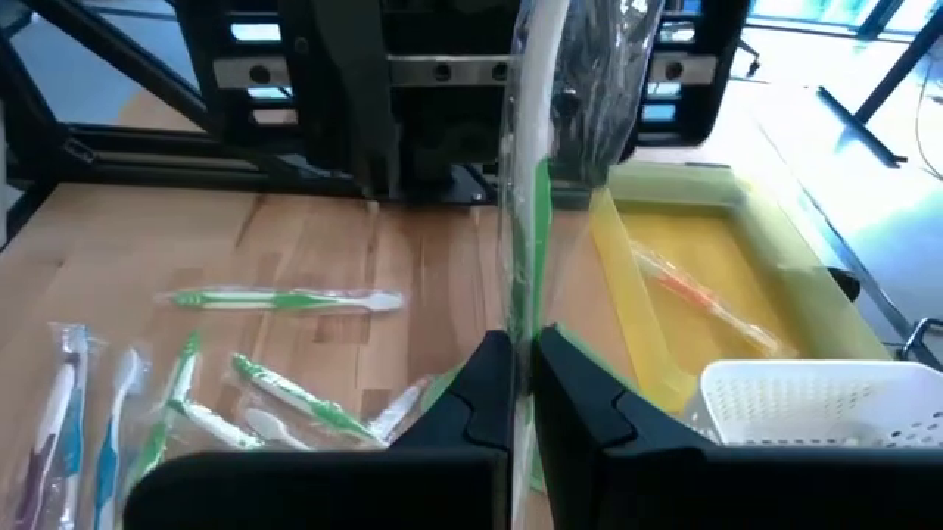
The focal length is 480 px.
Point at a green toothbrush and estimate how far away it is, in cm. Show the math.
Location: (204, 299)
Opposite edges: (171, 298), (402, 302)
Size in pixels = sqrt((402 - 171)^2 + (302 - 298)^2) = 231 px
True size: about 18.8 cm
Depth = focal length * true size / size in pixels = 480 * 18.8 / 231 = 39.1 cm
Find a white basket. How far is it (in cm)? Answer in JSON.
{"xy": [865, 404], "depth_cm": 36.5}
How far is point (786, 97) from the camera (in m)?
2.741
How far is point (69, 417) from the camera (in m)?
0.308
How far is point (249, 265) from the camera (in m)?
0.422
